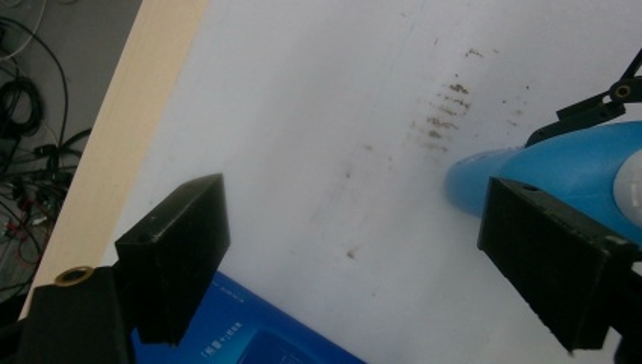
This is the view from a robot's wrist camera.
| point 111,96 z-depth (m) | 0.38 |
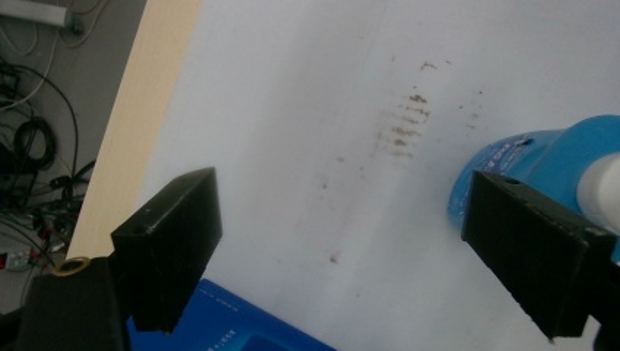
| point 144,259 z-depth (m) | 0.07 |
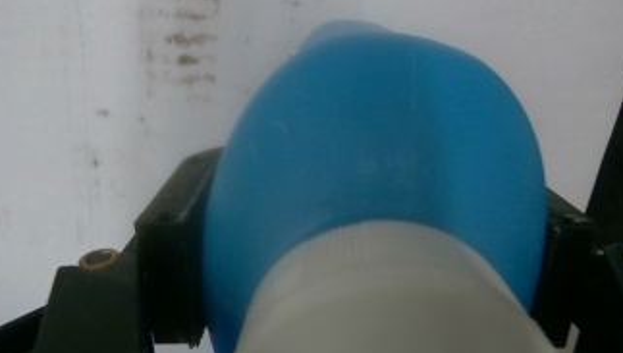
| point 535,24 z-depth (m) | 0.22 |
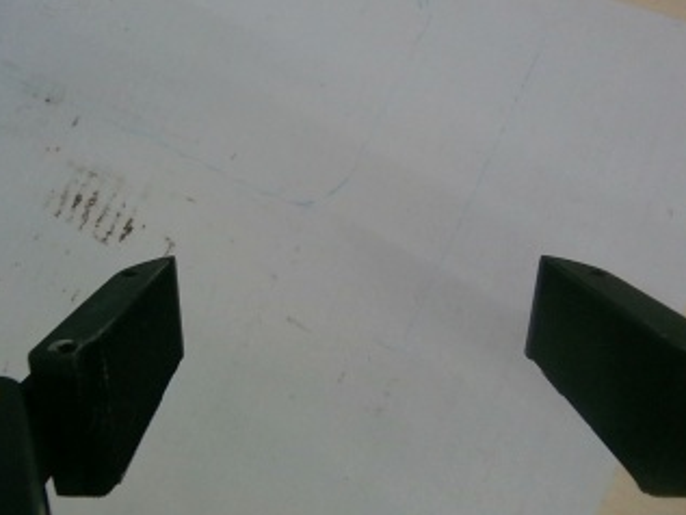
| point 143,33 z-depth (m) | 0.33 |
